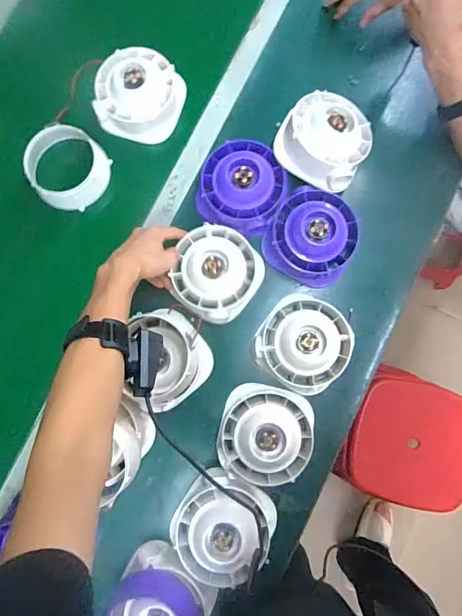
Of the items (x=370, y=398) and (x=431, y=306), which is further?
(x=431, y=306)

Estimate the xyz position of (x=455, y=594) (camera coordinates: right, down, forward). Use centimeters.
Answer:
(66.6, 85.1, 118.2)

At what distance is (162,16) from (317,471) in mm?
936

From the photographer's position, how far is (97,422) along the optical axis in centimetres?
34.1

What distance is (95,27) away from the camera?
80.2cm

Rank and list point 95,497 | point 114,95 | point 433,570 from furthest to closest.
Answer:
point 433,570 → point 114,95 → point 95,497

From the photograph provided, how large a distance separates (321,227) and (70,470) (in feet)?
1.49

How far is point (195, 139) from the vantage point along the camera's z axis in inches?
26.28

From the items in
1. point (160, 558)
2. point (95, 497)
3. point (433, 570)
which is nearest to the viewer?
point (95, 497)

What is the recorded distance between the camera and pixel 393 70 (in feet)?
2.24

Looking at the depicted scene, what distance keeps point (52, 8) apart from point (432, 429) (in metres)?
1.15

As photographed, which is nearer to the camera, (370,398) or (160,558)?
(160,558)

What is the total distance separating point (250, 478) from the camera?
566mm

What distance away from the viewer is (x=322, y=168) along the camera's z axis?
595mm

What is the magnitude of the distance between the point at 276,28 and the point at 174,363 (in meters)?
0.59

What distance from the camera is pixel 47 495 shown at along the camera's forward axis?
273mm

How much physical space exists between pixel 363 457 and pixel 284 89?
76.2cm

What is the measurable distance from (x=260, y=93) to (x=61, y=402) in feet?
1.92

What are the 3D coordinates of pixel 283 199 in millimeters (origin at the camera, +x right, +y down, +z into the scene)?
(80, -167, 615)

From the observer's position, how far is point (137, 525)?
591mm

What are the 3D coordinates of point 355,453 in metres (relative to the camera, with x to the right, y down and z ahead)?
(0.278, 0.325, 0.891)

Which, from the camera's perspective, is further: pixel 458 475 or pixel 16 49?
pixel 458 475

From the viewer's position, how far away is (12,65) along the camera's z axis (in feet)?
2.41
